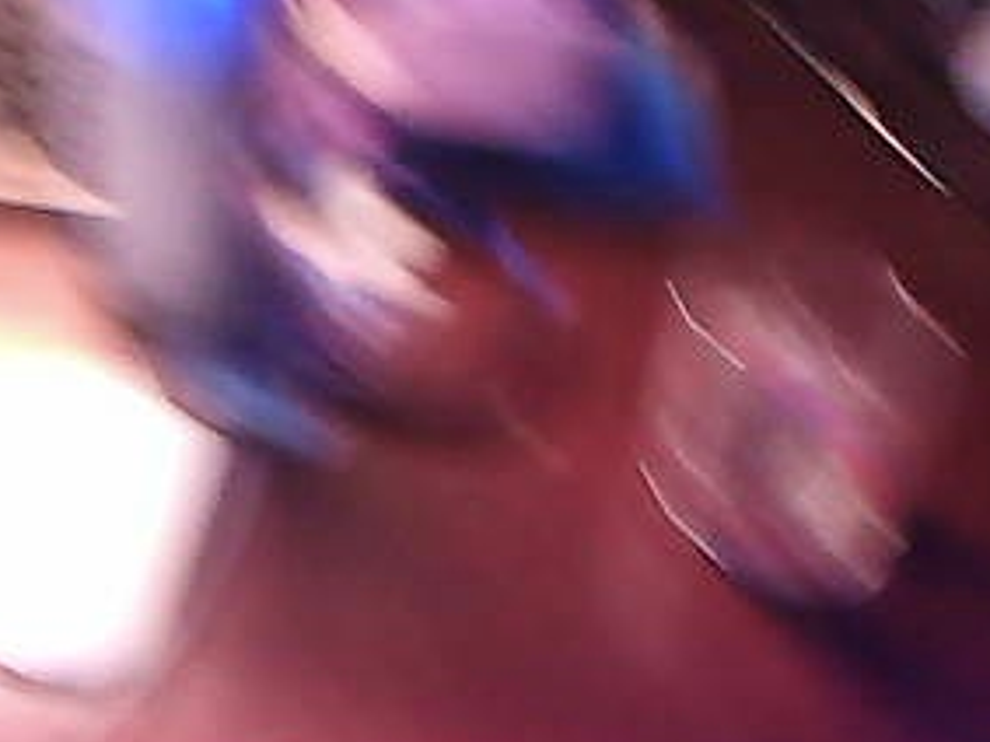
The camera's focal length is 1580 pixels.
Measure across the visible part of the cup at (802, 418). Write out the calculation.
Actual size ≈ 11.2 cm
Edges: (653, 365), (933, 465)
Size in the image = √((933 - 653)² + (465 - 365)²) = 297 px
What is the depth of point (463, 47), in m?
0.669
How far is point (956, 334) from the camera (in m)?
0.658
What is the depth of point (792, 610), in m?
0.542
